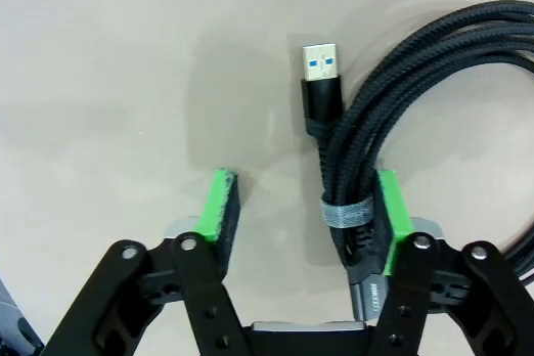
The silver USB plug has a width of 0.5 inches.
